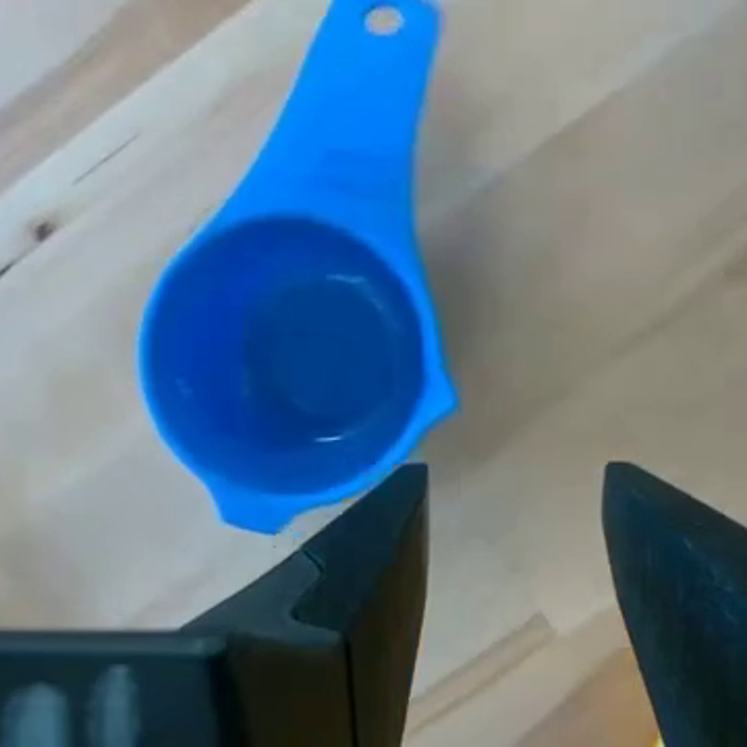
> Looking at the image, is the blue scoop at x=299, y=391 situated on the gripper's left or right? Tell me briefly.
Left, I think.
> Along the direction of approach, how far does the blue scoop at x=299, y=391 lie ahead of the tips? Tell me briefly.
103 millimetres from the fingertips.
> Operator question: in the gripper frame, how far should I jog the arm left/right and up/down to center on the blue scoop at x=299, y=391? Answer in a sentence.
It's 62 millimetres to the left and 21 millimetres down.
